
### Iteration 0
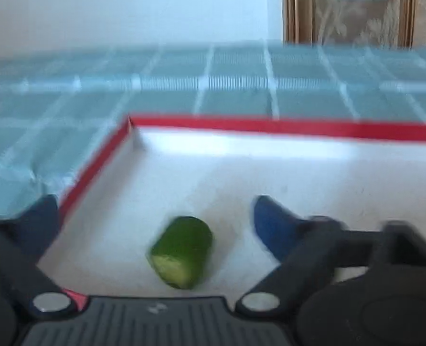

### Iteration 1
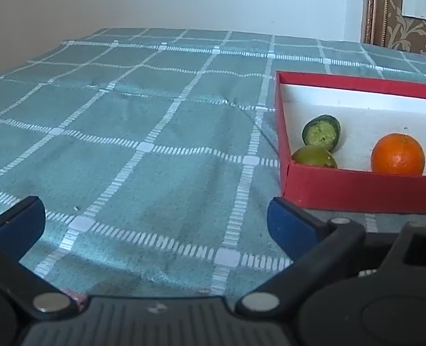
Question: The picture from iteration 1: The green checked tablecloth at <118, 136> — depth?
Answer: about 30.4 centimetres

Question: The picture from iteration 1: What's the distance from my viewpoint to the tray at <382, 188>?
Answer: about 21.2 centimetres

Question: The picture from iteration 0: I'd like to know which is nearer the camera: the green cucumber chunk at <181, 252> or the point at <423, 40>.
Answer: the green cucumber chunk at <181, 252>

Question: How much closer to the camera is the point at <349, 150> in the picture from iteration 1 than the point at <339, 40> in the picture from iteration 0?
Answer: 50.0 centimetres

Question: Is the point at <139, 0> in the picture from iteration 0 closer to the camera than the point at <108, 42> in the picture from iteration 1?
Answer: nope

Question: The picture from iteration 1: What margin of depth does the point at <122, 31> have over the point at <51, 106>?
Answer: about 33.3 centimetres

